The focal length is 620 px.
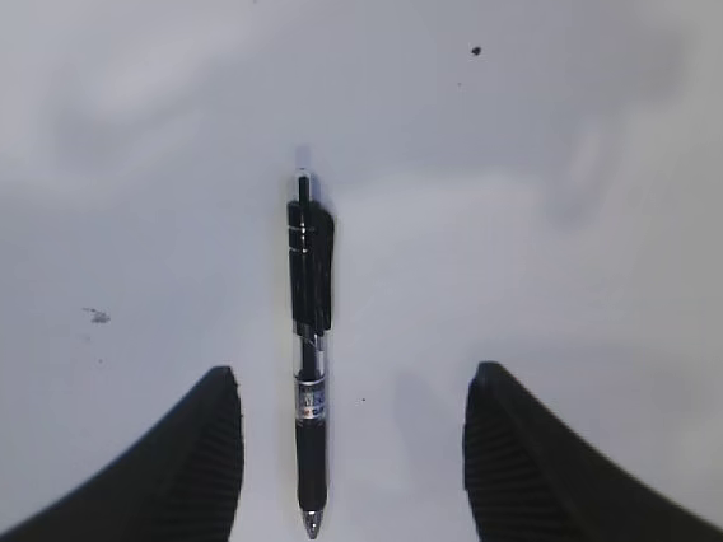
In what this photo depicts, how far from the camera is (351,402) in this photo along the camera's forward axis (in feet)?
0.804

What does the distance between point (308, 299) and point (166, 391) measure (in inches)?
2.53

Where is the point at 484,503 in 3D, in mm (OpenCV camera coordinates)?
(21, 40, 109)

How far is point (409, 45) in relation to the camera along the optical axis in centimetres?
20.7

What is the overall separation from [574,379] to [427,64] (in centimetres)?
14.0

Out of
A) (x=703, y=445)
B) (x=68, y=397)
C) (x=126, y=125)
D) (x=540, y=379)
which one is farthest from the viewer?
(x=703, y=445)

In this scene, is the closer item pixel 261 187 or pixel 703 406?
pixel 261 187

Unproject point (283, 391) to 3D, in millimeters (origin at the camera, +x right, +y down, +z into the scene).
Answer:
(-30, 46, 239)

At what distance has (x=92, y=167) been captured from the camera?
7.97 inches

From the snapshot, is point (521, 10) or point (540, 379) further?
point (540, 379)

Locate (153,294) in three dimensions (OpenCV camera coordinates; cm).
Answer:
(-7.3, 0.8, 21.9)

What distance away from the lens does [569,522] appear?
0.072 metres

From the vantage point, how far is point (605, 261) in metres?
0.244

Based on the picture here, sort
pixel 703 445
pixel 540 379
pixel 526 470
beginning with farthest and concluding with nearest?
pixel 703 445
pixel 540 379
pixel 526 470

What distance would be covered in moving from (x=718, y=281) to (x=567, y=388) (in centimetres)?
7.5

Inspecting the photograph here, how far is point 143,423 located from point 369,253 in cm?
10.5

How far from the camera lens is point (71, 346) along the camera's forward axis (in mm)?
220

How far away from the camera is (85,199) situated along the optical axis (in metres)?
0.205

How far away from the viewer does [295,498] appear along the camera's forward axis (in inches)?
10.02

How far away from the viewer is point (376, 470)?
0.842 ft

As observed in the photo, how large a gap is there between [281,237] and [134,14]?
84 mm

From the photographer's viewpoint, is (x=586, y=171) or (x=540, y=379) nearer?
(x=586, y=171)
